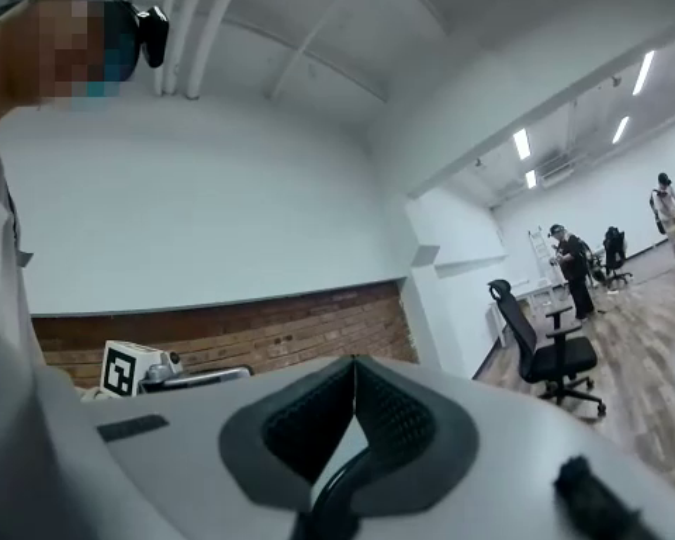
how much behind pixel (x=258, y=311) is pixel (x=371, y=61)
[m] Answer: 0.35 m.
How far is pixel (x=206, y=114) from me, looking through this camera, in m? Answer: 1.13 m.
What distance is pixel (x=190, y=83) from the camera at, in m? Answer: 0.98 m.
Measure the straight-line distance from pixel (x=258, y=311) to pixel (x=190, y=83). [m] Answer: 1.58 m.
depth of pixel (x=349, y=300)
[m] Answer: 1.58 m.
